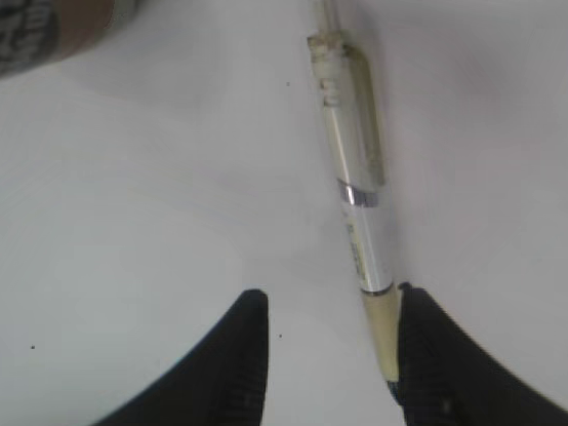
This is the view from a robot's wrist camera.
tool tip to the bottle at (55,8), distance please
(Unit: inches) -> The gap is 3.6 inches.
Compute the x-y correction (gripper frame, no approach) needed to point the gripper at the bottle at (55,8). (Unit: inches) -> Go 2.3 inches left and 2.8 inches up.
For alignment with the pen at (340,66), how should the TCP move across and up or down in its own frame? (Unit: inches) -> The gripper should go 0.1 inches right and 2.2 inches up.
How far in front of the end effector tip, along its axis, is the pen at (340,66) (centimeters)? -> Estimated 4.5 centimeters.
